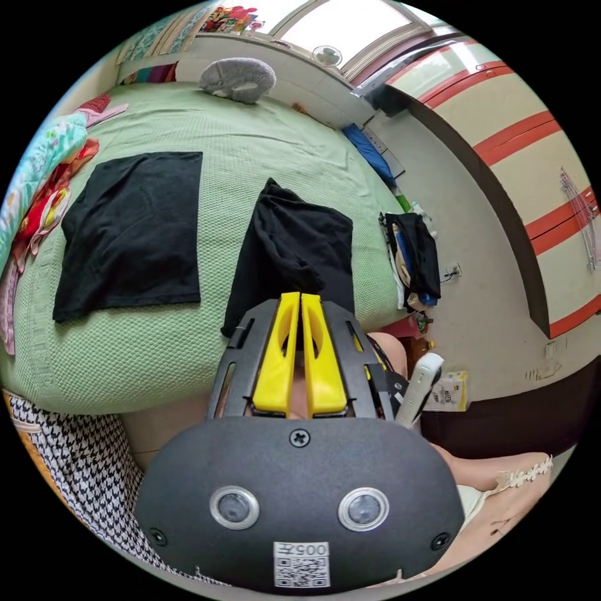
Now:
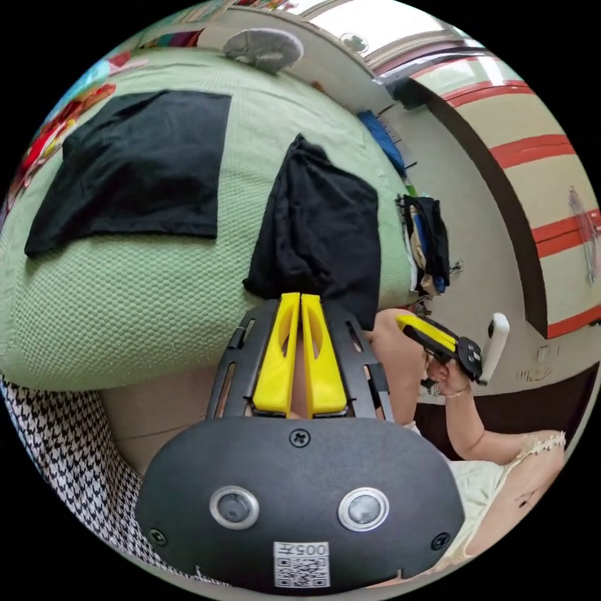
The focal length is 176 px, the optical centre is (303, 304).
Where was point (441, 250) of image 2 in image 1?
[425, 266]
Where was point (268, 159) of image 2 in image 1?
[238, 217]
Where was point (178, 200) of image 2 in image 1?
[166, 276]
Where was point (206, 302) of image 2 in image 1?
[198, 351]
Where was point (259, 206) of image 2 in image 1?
[232, 268]
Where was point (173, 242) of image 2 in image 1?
[168, 309]
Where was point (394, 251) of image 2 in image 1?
[375, 275]
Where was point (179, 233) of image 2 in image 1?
[171, 303]
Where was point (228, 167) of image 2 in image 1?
[203, 236]
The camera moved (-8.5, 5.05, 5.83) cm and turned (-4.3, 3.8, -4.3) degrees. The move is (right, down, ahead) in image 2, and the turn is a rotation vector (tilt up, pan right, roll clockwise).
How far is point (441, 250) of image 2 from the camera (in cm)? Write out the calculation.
Match in image 1: (425, 266)
Lens distortion: too large to triangulate
Estimated depth ≈ 51.3 cm
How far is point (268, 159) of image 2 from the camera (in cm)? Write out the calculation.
Match in image 1: (238, 217)
Lens distortion: too large to triangulate
Estimated depth ≈ 27.5 cm
